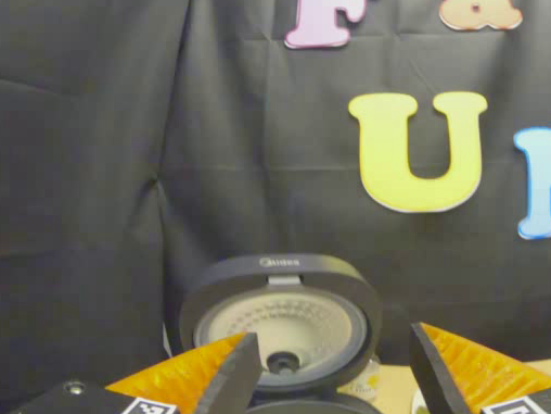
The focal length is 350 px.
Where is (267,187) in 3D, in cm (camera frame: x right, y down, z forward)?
(-2.1, -5.5, 88.2)

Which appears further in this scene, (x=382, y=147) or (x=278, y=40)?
(x=278, y=40)

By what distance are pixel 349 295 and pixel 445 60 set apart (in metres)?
0.770

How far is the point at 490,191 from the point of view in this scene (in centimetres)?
73.0

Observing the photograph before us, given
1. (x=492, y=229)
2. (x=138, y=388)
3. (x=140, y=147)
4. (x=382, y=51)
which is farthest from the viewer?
(x=140, y=147)

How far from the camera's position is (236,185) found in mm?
895

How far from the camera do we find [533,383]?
0.080 meters

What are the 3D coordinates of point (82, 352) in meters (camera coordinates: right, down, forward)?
(-0.483, 0.413, 0.681)

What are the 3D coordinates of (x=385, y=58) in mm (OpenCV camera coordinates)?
(286, -450, 811)

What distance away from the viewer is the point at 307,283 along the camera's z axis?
351 millimetres

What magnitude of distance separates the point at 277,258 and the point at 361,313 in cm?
12.5

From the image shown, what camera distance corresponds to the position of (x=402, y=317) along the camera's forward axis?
804 mm

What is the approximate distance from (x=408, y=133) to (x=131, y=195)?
740mm

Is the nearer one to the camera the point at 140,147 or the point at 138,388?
the point at 138,388

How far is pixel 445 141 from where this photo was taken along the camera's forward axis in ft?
2.492

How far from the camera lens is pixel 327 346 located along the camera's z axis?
0.413 m

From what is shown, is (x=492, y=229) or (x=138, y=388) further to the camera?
(x=492, y=229)

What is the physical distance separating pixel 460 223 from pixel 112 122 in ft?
3.054

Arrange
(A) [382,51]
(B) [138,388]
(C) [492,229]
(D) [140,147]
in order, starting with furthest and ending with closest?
(D) [140,147] → (A) [382,51] → (C) [492,229] → (B) [138,388]

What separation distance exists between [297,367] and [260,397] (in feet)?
0.254

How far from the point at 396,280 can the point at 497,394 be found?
772mm

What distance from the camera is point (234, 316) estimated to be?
38.8 cm

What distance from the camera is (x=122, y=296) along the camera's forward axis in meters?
0.815
